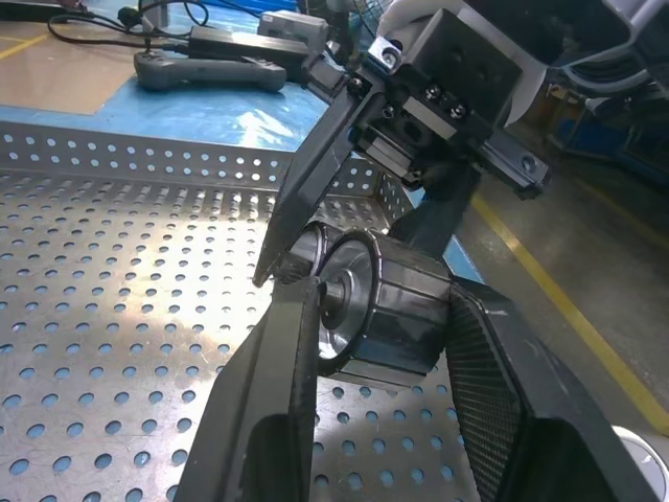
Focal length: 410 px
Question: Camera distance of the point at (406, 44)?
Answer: 13.5 centimeters

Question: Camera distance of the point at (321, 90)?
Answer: 15.3 centimeters

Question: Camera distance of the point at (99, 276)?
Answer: 24.0 centimeters

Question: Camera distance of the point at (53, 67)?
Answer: 53.8 centimeters

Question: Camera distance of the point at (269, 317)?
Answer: 7.7 centimeters

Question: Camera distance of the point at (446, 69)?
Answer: 12.7 centimeters

